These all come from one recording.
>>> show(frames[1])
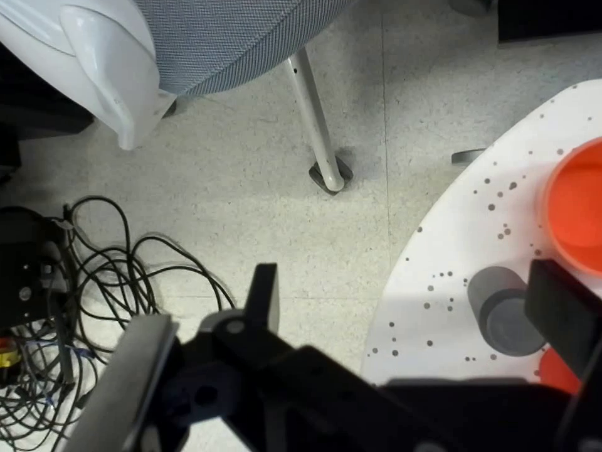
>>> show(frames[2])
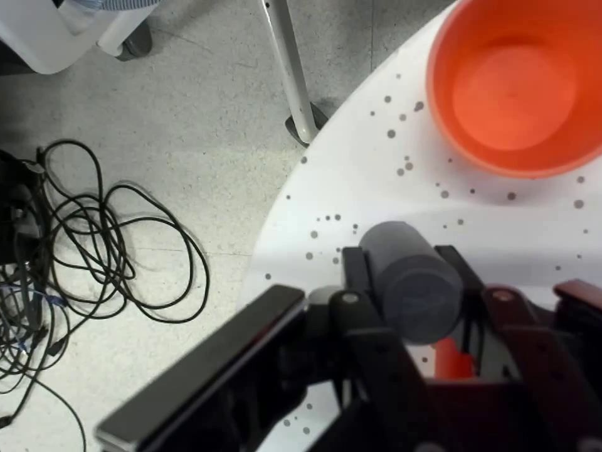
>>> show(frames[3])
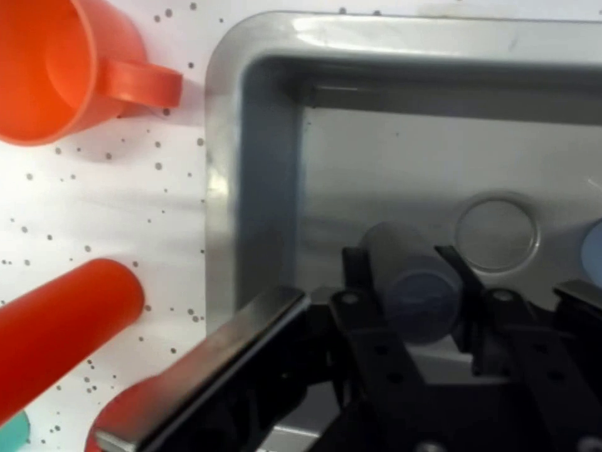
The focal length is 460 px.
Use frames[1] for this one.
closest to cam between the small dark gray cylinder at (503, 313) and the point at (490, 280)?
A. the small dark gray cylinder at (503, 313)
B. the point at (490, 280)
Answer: A
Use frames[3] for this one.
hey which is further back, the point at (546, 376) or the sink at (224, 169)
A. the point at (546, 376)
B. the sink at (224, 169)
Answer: B
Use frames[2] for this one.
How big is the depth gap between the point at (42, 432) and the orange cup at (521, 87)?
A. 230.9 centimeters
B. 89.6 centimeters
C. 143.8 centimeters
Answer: B
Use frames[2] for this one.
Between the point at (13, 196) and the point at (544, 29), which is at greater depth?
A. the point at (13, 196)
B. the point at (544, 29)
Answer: A
